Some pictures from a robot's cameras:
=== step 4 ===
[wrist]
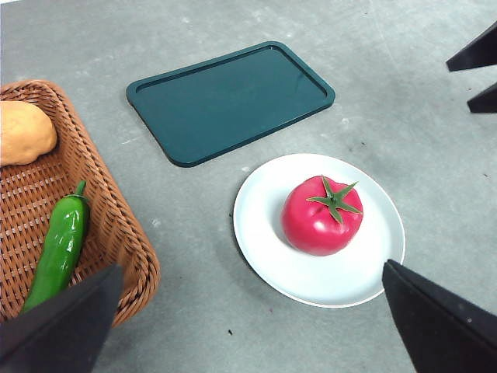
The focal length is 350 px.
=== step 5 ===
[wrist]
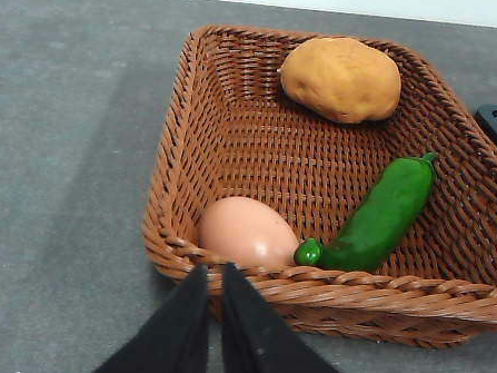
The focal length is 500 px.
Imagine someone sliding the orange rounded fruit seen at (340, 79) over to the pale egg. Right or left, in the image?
Left
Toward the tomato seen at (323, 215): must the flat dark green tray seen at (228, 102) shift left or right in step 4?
Right
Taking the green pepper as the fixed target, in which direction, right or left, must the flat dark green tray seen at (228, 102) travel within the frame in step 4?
Left
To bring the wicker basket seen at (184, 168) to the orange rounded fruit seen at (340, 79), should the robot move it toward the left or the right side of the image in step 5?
Right
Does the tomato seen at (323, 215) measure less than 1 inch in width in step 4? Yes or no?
No
